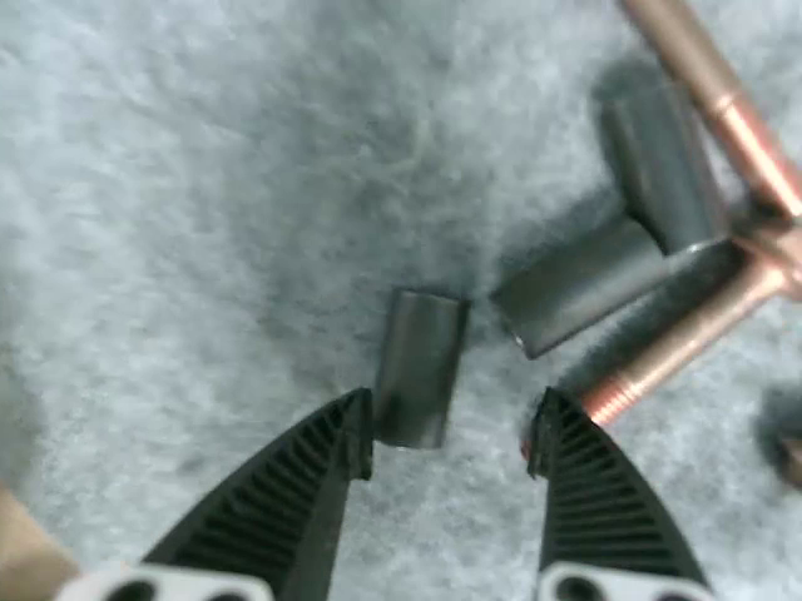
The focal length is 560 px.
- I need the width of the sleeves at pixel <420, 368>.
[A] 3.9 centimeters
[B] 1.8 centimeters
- [B] 1.8 centimeters
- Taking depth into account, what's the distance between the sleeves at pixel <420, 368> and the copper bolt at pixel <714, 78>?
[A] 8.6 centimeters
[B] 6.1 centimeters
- [A] 8.6 centimeters
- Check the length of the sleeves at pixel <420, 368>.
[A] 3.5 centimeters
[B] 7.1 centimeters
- [A] 3.5 centimeters
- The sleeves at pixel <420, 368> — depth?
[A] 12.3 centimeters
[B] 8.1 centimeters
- [A] 12.3 centimeters
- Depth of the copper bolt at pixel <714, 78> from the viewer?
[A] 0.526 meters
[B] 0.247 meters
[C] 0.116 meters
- [C] 0.116 meters
